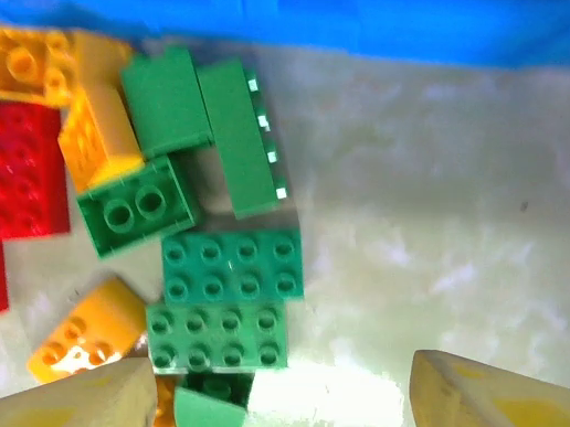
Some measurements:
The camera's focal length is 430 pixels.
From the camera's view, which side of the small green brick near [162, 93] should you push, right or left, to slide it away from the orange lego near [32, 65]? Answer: left
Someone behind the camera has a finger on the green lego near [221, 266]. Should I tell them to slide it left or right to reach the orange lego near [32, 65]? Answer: left
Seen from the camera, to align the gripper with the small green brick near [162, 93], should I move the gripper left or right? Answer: left
